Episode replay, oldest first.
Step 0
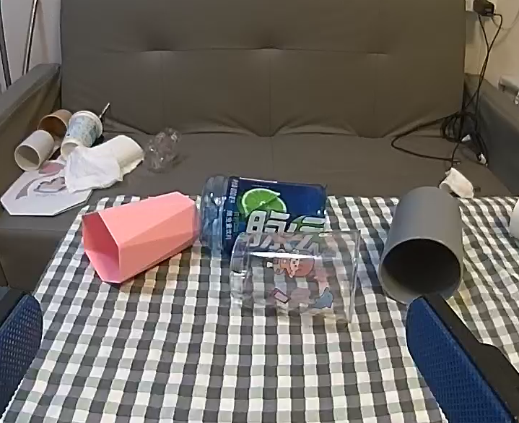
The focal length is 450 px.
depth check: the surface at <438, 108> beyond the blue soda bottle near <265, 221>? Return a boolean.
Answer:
True
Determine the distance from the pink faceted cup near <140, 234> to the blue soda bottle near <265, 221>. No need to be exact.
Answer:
Around 4 inches.
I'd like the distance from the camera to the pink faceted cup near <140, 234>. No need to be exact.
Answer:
About 14 inches from the camera.
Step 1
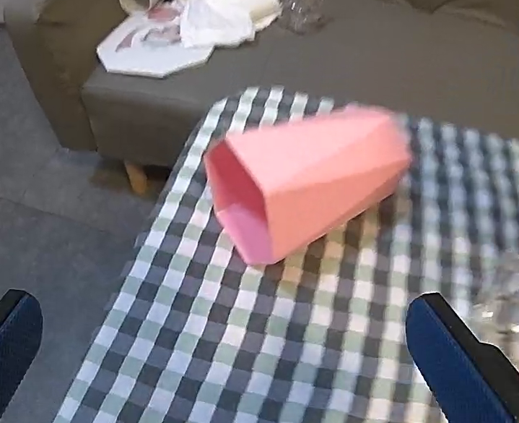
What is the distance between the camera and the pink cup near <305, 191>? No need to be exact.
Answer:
Around 8 inches.
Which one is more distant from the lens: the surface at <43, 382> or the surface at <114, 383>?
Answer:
The surface at <43, 382> lies farther out.
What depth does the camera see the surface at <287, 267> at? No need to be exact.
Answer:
The surface at <287, 267> sits about 9 inches away.
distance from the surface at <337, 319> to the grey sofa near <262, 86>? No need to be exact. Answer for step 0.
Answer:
I get 36 inches.
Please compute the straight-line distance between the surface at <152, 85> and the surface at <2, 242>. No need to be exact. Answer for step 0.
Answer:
Somewhere around 23 inches.
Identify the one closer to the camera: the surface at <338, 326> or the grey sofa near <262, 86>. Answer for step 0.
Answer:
The surface at <338, 326>, I think.
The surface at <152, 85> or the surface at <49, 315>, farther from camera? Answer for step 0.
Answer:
The surface at <152, 85>, I'd say.
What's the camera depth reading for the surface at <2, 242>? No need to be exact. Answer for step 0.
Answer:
31 inches, roughly.
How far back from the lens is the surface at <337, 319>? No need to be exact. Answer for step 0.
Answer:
It's about 14 inches away.
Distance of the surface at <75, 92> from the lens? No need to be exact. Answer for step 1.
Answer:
27 inches.
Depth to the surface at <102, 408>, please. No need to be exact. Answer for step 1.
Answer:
Maybe 7 inches.
